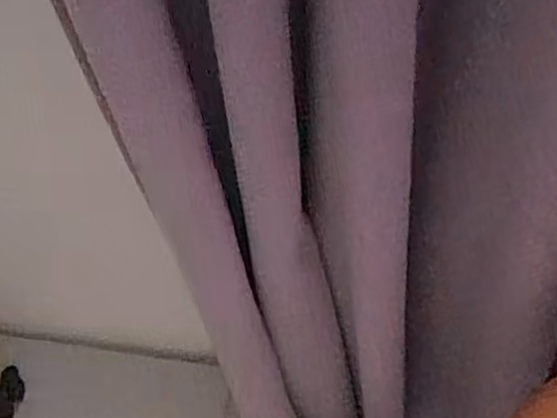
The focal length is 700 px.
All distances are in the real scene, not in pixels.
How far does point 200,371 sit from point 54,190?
240mm

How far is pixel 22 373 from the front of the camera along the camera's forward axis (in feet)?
2.150

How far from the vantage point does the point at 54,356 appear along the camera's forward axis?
26.84 inches

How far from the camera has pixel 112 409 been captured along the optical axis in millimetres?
645

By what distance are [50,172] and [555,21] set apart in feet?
1.679

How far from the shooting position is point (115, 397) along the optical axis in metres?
0.655

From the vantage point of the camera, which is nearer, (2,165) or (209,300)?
(209,300)

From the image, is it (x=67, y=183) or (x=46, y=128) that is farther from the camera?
(x=67, y=183)

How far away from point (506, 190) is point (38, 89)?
396 millimetres

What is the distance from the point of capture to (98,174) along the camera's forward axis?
0.689 m

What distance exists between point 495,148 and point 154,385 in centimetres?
42.0

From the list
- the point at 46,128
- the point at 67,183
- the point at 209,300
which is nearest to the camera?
the point at 209,300

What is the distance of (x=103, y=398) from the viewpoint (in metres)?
0.654

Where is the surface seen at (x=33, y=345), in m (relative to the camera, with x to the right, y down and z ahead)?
(-0.249, 0.139, 0.691)

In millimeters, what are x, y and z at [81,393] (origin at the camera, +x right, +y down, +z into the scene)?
(-189, 177, 657)

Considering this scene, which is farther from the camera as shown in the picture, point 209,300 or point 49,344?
point 49,344

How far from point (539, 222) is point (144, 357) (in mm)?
426

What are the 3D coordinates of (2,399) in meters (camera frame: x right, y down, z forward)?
(-0.258, 0.178, 0.633)

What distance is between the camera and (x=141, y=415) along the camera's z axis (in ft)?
2.098

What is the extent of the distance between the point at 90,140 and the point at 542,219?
0.413m

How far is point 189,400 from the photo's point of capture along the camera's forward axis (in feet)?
2.122

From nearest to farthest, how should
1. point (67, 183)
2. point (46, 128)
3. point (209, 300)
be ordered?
point (209, 300), point (46, 128), point (67, 183)

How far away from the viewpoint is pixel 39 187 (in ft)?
2.328
